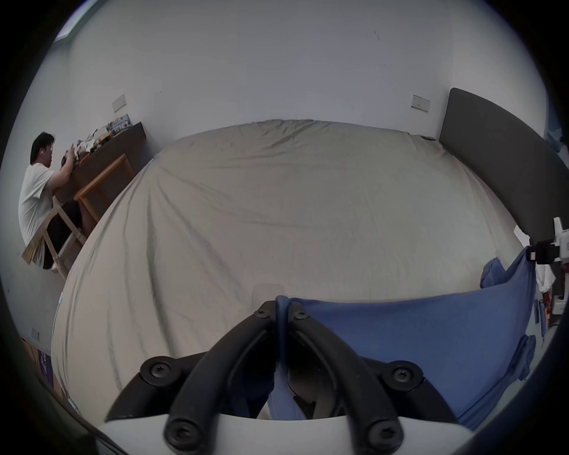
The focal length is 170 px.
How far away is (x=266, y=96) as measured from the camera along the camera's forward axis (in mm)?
790

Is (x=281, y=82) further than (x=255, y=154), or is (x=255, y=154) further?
(x=281, y=82)

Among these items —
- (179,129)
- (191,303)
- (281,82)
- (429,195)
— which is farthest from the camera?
(179,129)

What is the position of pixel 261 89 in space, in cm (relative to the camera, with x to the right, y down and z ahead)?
(-13.7, -80.5, 76.0)

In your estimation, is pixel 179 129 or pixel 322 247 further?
pixel 179 129

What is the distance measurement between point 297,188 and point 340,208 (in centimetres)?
12.4

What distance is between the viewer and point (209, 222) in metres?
0.360

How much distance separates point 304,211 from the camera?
0.370 meters

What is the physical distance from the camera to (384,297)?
0.230 metres

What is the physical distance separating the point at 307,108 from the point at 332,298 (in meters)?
1.030

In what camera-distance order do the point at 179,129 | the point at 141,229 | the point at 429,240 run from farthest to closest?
the point at 179,129 → the point at 141,229 → the point at 429,240

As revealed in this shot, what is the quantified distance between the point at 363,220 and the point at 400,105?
1.061 meters

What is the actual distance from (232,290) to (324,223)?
220 mm

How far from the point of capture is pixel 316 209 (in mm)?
371

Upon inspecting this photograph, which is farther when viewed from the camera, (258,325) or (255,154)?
(255,154)

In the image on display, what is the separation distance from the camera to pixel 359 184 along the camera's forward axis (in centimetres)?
43.4

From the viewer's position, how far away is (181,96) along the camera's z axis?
0.725 m

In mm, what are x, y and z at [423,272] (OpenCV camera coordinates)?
(268, 85, 248)

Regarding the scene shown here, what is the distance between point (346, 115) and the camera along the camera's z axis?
0.860 metres

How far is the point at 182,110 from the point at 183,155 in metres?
0.488

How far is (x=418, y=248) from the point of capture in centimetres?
28.4

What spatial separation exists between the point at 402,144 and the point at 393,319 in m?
0.898

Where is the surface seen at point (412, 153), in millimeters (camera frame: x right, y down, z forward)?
(624, -365, 615)
